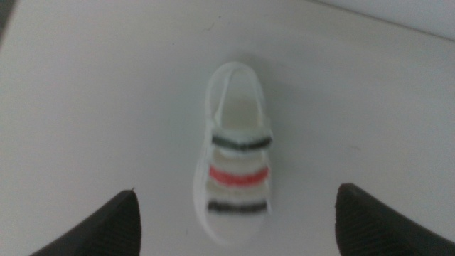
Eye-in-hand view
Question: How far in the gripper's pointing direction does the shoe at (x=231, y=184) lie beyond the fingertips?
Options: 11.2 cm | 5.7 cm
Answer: 11.2 cm

